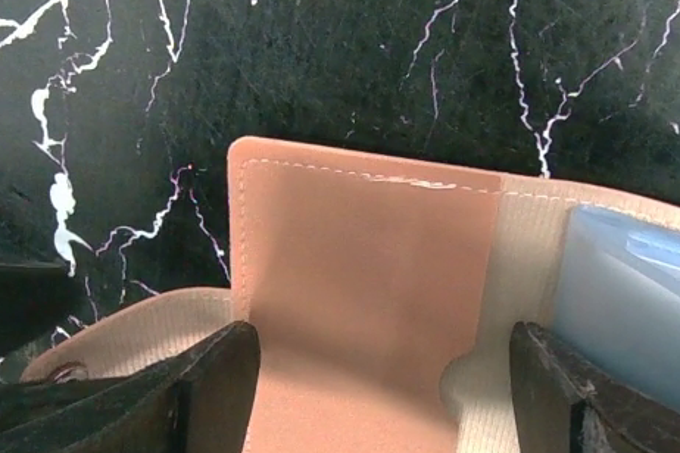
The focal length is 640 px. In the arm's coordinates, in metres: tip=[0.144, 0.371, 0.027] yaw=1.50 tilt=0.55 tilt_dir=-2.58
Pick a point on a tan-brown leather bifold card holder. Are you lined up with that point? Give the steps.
Tan-brown leather bifold card holder: at (396, 253)
Spot straight below the gripper: (381, 334)
Gap right in the picture ≈ 0.004 m
Gap up in the picture ≈ 0.021 m
Picture right, in the arm's axes = (cos(yaw), sin(yaw)) = (cos(1.50), sin(1.50)) = (0.071, 0.997)
Picture up, in the arm's axes = (-sin(yaw), cos(yaw)) = (-0.997, 0.071)
Move = gap right × picture right + gap up × picture up = 0.004 × (0.071, 0.997) + 0.021 × (-0.997, 0.071) = (-0.021, 0.005) m
Goal = tip + move = (0.144, 0.371) + (-0.021, 0.005) = (0.123, 0.376) m
Distance to move = √((-0.021)² + 0.005²) = 0.022 m
Lined up (within 0.02 m)? 0.022 ≥ 0.02, so no
